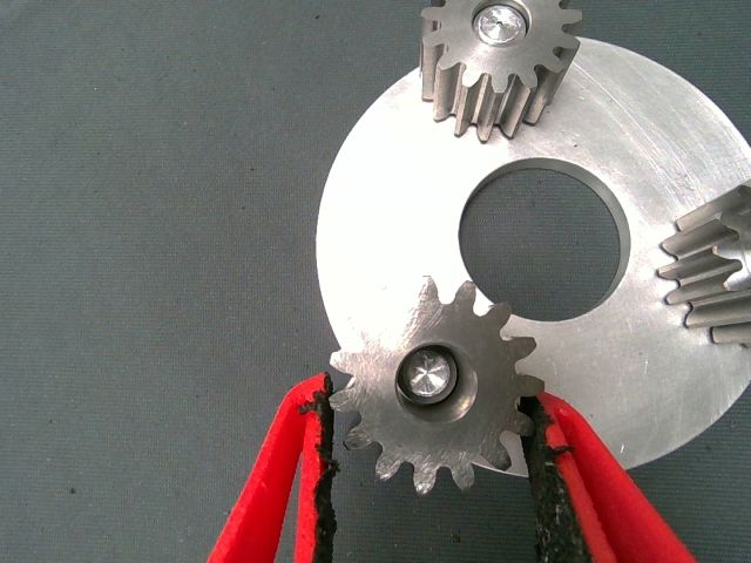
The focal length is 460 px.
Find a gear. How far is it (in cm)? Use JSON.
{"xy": [452, 433], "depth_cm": 8.5}
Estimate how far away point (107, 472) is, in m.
0.14
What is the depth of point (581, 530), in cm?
6.6
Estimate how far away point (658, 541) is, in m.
0.06
